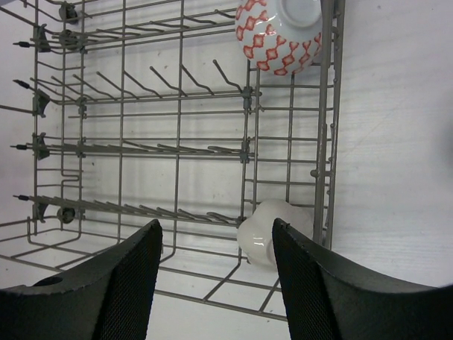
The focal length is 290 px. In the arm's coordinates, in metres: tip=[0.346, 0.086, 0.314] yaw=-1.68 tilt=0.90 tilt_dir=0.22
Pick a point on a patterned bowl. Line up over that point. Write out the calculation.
Patterned bowl: pixel (278, 34)
Going straight down, the gripper lands at: (297, 189)
Offset right in the image ≈ -0.007 m
Offset up in the image ≈ 0.173 m
Image right, in the arm's axes = (cos(yaw), sin(yaw)) = (cos(-1.68), sin(-1.68)) = (-0.109, -0.994)
Image up, in the arm's axes = (-sin(yaw), cos(yaw)) = (0.994, -0.109)
Move = offset right · image right + offset up · image up = -0.007 · (-0.109, -0.994) + 0.173 · (0.994, -0.109) = (0.173, -0.012) m
Target = tip + move = (0.346, 0.086) + (0.173, -0.012) = (0.519, 0.074) m
Length of the move = √(0.173² + (-0.012)²) = 0.173 m
Lined up before the move (within 0.02 m)? 0.173 ≥ 0.02, so no
